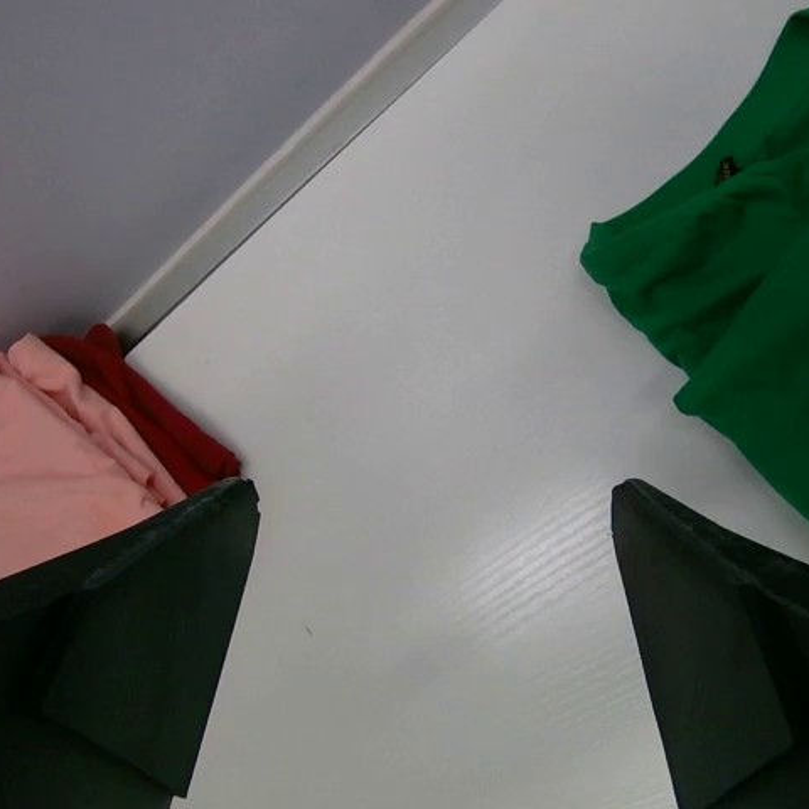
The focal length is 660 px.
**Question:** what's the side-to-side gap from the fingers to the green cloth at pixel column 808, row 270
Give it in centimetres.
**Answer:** right by 15.1

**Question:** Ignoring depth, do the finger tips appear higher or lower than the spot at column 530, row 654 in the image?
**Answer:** higher

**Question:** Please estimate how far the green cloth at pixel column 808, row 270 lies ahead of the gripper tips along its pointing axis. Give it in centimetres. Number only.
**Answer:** 13.2

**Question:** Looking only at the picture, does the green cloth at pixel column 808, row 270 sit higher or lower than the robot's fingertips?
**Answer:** higher

